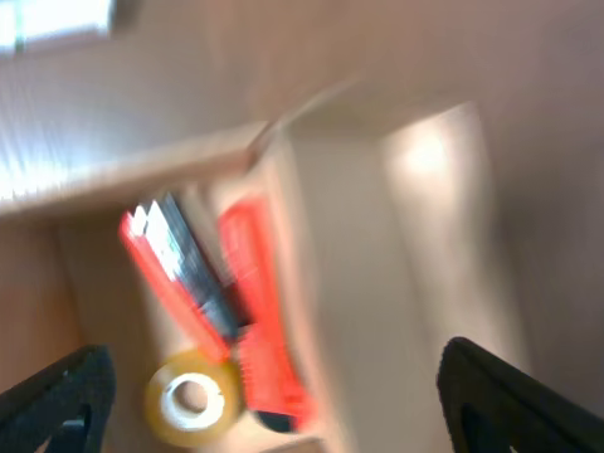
Query: In three-dimensional space, how far apart are the surface at (50, 380) and the surface at (424, 120) in cm? Just the number.
Result: 28.5
Query: For the surface at (48, 266) and the surface at (424, 120), whose distance to the camera is larger?
Result: surface at (424, 120)
Query: Looking at this photo, what's the depth of the surface at (249, 32) in cm? Just the number.
Result: 27.8
Query: Compared with the surface at (35, 160), is the surface at (476, 173) closer to the camera? True or false?
Result: false
Query: Relative to the camera, is the surface at (409, 61) nearer than the surface at (50, 380)? True or false?
Result: false
Query: how far apart the surface at (409, 61) and the surface at (35, 160)
Use cm. Just the number.
Result: 26.6
